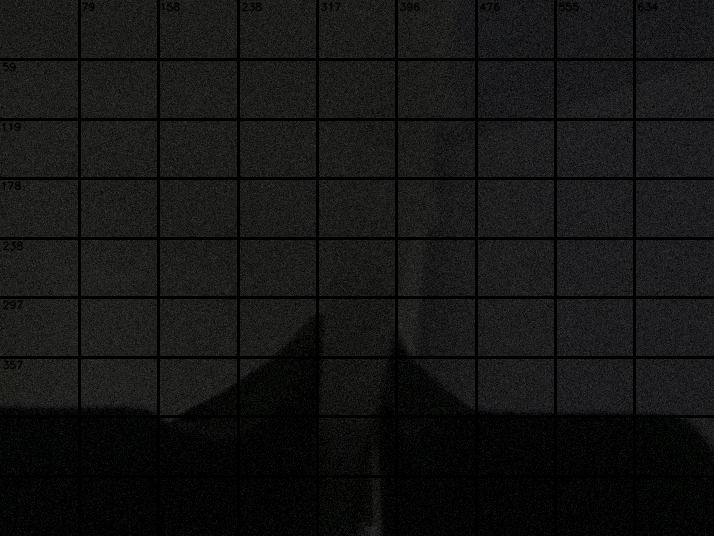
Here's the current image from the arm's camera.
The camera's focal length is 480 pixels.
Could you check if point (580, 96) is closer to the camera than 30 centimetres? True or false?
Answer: False
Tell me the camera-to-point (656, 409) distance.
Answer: Roughly 39.4 centimetres
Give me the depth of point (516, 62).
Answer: Roughly 47.5 centimetres
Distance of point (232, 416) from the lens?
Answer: Roughly 7.4 centimetres
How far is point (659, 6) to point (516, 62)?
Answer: Roughly 12.7 centimetres
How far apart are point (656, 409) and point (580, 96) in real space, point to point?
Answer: Roughly 32.5 centimetres
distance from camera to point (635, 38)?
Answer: Roughly 42.2 centimetres
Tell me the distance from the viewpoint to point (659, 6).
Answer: Roughly 38.8 centimetres
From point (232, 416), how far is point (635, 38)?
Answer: Roughly 49.7 centimetres
